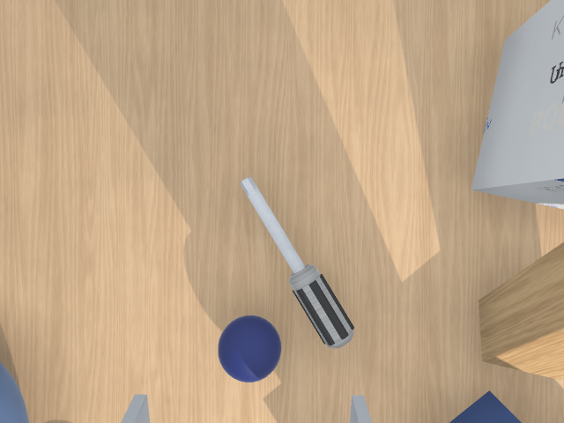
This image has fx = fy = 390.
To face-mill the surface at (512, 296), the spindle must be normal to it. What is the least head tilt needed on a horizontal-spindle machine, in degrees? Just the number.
0
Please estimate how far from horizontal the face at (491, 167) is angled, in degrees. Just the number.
90
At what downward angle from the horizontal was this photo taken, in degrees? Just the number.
86
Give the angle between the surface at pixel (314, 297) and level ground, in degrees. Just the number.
8
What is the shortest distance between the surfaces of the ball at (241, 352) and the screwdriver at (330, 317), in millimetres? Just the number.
23
